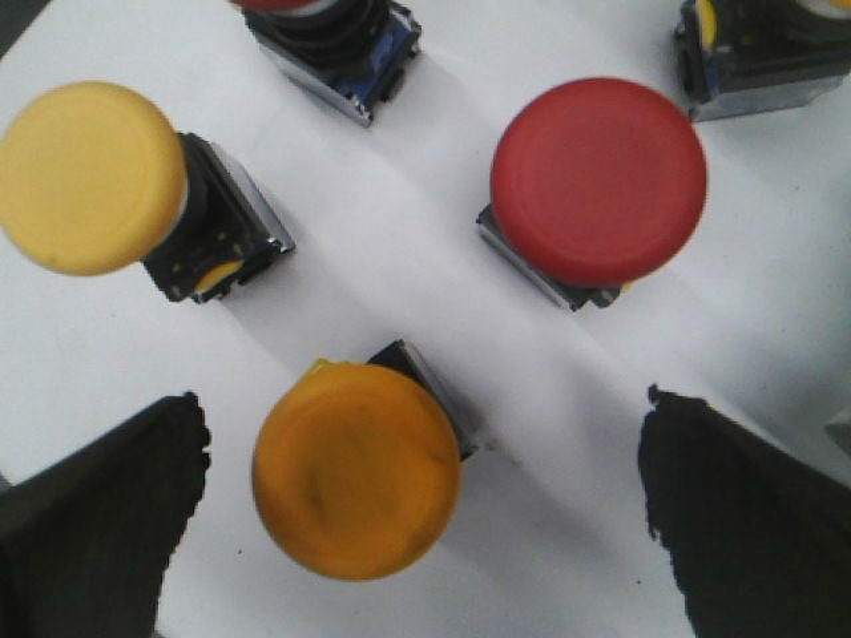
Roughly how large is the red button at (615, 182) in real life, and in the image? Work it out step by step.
Physical size ≈ 3.8 cm
Endpoints: (491, 182), (706, 182)
Size in the image = 706 − 491 = 215 px
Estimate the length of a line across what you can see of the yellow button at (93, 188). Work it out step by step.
Physical size ≈ 3.7 cm
Endpoints: (93, 83), (93, 274)
Size in the image = 274 − 83 = 191 px
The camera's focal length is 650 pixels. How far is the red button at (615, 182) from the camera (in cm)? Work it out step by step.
Distance from the camera = focal length × physical size ÷ size in the image = 650 × 3.8 ÷ 215 = 11.5 cm
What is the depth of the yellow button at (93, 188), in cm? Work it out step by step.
Distance from the camera = focal length × physical size ÷ size in the image = 650 × 3.7 ÷ 191 = 12.6 cm
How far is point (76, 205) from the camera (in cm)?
12.4
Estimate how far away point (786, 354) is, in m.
0.18
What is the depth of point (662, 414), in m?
0.10
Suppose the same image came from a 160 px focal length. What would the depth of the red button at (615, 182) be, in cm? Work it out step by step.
Distance from the camera = focal length × physical size ÷ size in the image = 160 × 3.8 ÷ 215 = 2.8 cm
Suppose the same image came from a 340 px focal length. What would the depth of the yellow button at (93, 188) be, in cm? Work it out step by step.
Distance from the camera = focal length × physical size ÷ size in the image = 340 × 3.7 ÷ 191 = 6.6 cm
